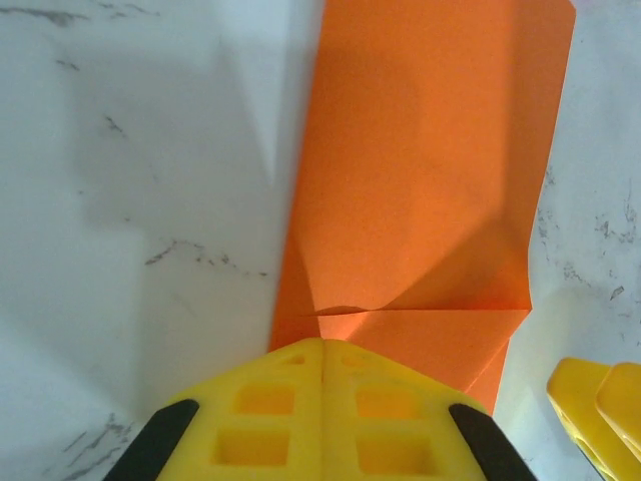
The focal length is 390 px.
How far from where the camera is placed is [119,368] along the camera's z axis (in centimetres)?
6.9

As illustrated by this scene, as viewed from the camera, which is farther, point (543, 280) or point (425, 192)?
point (543, 280)

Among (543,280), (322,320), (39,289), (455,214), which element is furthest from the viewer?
(543,280)

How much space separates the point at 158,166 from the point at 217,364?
41 mm

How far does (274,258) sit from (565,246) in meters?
0.129

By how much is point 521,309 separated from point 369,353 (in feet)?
0.285

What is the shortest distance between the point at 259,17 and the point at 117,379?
7.1 cm

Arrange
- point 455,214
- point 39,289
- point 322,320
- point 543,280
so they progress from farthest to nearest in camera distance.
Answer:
1. point 543,280
2. point 455,214
3. point 322,320
4. point 39,289

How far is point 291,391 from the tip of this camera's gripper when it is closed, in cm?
2.7

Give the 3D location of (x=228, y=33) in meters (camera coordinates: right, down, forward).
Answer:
(-0.016, -0.037, 0.070)

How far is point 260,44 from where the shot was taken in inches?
2.89

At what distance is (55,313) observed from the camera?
62 millimetres

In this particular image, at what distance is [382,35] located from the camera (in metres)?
0.087

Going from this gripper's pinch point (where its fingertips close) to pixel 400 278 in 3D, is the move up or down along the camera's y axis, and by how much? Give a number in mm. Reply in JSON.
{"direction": "up", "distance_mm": 19}

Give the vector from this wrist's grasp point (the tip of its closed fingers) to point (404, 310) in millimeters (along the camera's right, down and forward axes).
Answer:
(22, -10, 12)

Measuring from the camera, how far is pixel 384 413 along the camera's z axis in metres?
0.071

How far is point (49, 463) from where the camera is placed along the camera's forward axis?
0.066 m

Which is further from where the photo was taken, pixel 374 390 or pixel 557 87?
pixel 557 87

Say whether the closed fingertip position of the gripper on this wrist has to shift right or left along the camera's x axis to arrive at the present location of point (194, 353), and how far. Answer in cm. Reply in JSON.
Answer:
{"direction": "left", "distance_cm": 2.5}

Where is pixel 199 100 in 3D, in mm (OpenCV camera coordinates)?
(-21, -24, 69)

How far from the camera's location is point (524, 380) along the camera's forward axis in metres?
0.155

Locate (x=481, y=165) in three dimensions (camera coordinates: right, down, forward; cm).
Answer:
(4.8, -2.1, 11.5)

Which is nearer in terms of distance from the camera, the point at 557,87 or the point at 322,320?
the point at 322,320

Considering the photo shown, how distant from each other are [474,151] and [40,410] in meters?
0.115

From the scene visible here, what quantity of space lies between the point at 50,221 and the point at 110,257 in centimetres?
1.0

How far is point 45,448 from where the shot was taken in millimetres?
65

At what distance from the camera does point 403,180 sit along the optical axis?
0.323 ft
